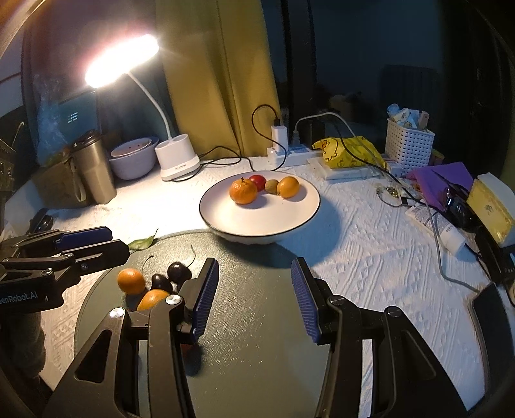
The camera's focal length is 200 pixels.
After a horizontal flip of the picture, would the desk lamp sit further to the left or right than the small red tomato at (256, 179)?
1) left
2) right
2)
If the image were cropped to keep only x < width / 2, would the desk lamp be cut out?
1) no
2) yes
1)
